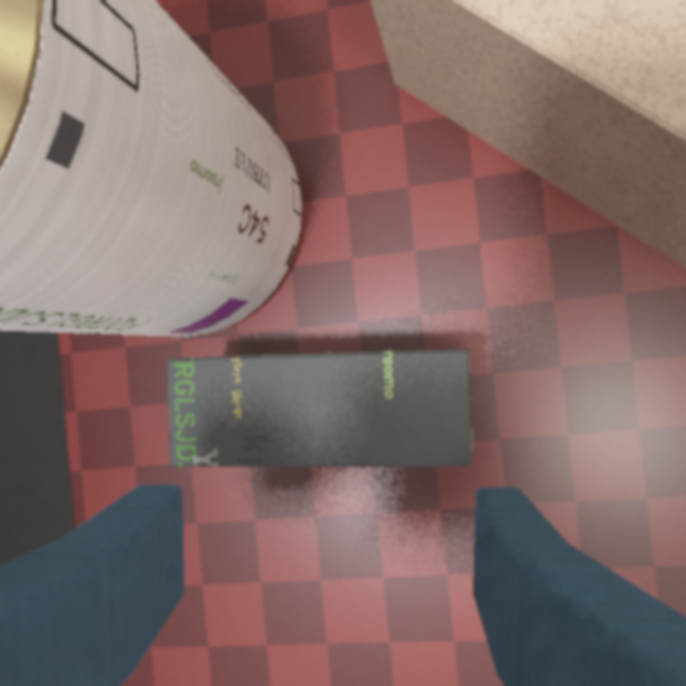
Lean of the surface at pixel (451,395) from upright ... 90 degrees
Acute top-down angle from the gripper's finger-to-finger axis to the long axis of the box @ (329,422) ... 2 degrees
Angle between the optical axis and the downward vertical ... 13 degrees
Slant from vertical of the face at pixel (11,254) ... 0 degrees
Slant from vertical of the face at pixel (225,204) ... 0 degrees
